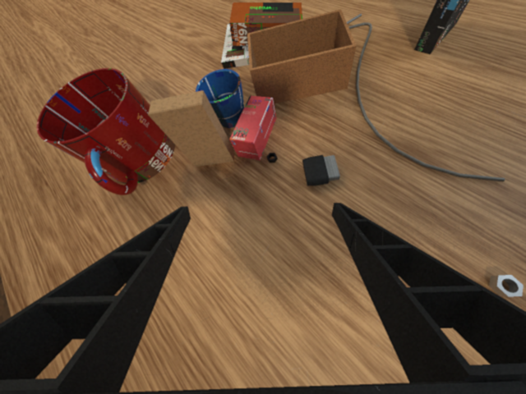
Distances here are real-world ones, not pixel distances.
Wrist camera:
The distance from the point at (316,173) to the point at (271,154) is 2.1 inches.
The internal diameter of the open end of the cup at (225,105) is 1.7 inches.
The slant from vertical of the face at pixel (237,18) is 80°.
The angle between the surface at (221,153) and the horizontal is 90°.
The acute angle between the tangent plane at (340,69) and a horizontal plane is 90°.
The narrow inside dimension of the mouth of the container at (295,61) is 2.3 inches.
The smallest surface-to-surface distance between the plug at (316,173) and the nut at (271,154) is 1.0 inches.
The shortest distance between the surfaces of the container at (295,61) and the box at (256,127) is 0.6 inches.
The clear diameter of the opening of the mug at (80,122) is 3.5 inches.
